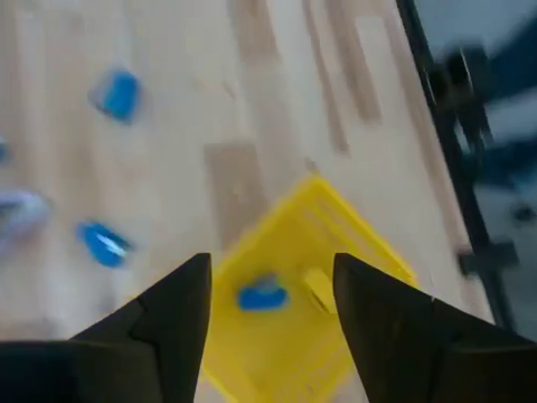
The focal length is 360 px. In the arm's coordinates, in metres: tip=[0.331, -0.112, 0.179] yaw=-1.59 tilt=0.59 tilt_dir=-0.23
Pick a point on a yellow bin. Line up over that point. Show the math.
Yellow bin: at (278, 356)
Where the gripper would land: (222, 282)
Offset right in the picture ≈ 0.046 m
Offset up in the picture ≈ -0.058 m
Picture right, in the arm's axes = (cos(yaw), sin(yaw)) = (cos(-1.59), sin(-1.59)) = (-0.019, -1.000)
Picture up, in the arm's axes = (-sin(yaw), cos(yaw)) = (1.000, -0.019)
Move = offset right × picture right + offset up × picture up = 0.046 × (-0.019, -1.000) + (-0.058) × (1.000, -0.019) = (-0.059, -0.045) m
Target = tip + move = (0.331, -0.112) + (-0.059, -0.045) = (0.272, -0.157) m
Distance to move = √((-0.059)² + (-0.045)²) = 0.074 m
Lined up to begin with (within 0.02 m)? 0.074 ≥ 0.02, so no
